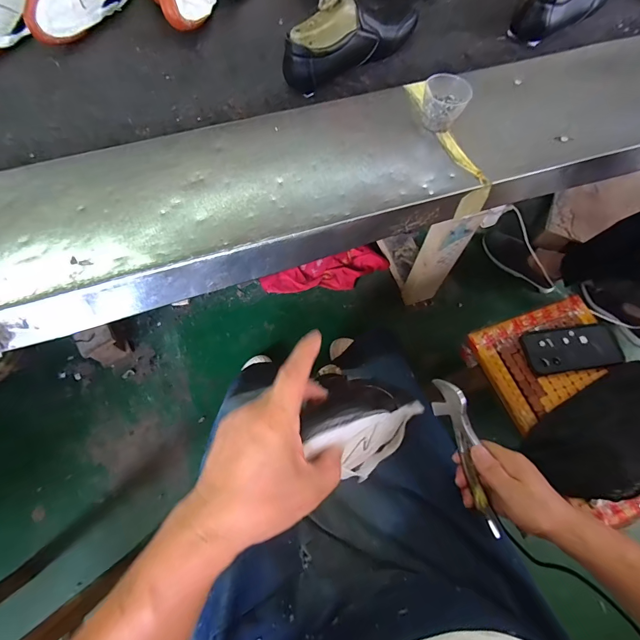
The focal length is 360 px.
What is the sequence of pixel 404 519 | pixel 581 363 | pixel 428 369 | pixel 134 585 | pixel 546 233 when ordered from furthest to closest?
pixel 546 233 → pixel 428 369 → pixel 581 363 → pixel 404 519 → pixel 134 585

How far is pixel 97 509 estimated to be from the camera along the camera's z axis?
95.1 centimetres

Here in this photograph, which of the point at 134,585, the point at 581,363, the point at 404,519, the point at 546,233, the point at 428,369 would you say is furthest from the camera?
the point at 546,233

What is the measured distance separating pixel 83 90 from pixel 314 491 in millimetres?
749

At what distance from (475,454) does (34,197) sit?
64.5 centimetres

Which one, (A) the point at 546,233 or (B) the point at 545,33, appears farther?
(A) the point at 546,233

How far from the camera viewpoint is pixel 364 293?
1.202m

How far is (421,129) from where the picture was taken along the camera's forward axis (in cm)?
52.8

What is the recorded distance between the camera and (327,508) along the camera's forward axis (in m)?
0.483

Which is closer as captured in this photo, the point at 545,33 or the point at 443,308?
the point at 545,33

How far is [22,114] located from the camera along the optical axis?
1.938 feet

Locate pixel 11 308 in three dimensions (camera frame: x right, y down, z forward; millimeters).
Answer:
(-367, -13, 425)

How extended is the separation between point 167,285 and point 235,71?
45.0cm

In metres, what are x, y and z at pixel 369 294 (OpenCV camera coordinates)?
(0.166, -0.086, 1.199)

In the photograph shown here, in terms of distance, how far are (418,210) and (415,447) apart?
1.040 ft

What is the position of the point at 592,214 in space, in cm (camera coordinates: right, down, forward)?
(98.1, -37.8, 128.4)

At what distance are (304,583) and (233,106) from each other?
0.703 metres

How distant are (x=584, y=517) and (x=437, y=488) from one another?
6.07 inches

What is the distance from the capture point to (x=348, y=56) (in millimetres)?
587

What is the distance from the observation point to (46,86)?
620 mm

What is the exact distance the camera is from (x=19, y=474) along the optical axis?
3.379ft

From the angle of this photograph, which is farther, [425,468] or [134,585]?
[425,468]

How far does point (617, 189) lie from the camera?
1.273 m
